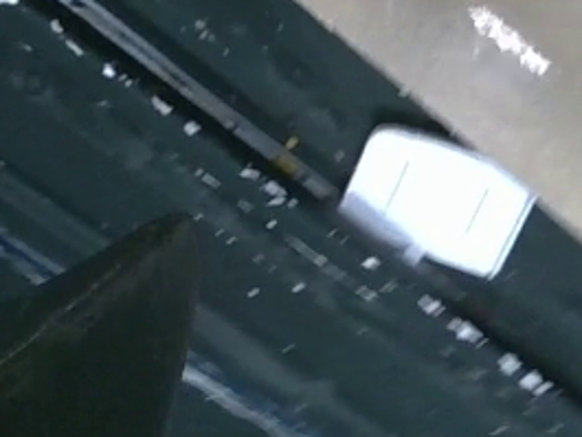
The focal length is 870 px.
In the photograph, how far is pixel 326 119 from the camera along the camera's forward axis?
22.8cm

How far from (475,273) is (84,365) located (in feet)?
0.522

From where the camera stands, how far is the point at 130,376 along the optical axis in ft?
0.399

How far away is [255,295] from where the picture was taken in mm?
238

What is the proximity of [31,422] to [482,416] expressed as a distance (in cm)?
18.4

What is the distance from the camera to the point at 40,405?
0.095 meters

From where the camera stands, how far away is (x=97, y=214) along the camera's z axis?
0.752ft

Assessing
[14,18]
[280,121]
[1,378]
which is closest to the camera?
[1,378]

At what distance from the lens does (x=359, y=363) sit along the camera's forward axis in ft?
0.813

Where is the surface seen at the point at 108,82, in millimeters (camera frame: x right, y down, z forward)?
(-42, -32, 208)

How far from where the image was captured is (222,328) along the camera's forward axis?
24.6 centimetres

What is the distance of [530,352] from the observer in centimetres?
25.7

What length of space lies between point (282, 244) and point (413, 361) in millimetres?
52

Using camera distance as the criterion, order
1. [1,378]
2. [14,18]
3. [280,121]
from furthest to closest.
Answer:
[280,121], [14,18], [1,378]

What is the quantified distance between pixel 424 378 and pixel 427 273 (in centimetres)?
3.0

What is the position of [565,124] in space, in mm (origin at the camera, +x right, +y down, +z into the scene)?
(66, -22, 201)

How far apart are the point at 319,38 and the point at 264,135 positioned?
3.1 centimetres

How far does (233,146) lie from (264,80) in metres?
0.020

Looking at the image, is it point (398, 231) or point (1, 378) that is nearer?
point (1, 378)

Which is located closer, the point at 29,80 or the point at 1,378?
the point at 1,378

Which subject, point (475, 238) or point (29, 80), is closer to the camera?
point (29, 80)

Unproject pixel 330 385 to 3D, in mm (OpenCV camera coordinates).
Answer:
(12, 47, 254)

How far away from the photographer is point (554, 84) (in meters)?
0.195
